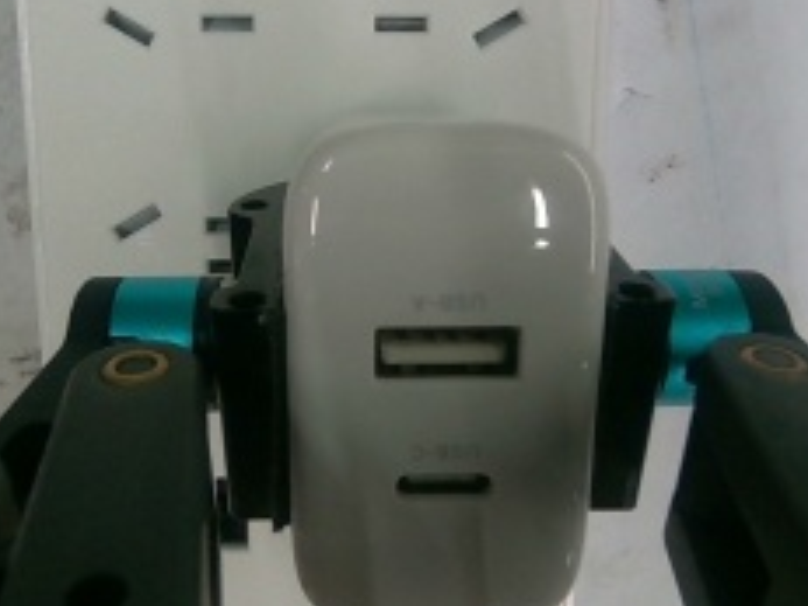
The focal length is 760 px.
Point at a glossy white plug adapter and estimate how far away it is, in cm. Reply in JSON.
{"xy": [445, 222], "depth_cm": 8.1}
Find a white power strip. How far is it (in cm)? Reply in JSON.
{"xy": [264, 5], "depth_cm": 10.8}
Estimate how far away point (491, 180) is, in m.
0.081
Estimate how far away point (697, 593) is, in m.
0.077
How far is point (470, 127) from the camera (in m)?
0.082
